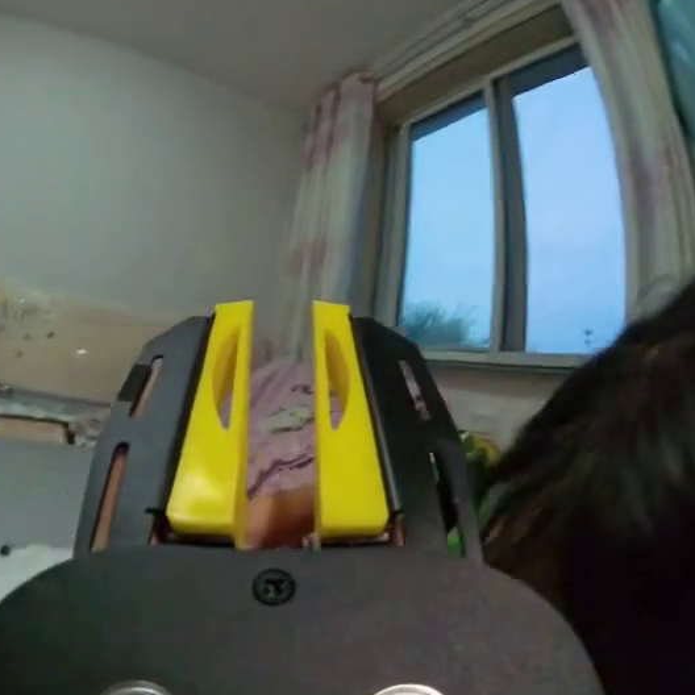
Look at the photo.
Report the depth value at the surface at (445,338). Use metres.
3.00

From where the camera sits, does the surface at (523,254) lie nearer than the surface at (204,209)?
Yep

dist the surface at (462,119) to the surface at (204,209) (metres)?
2.67

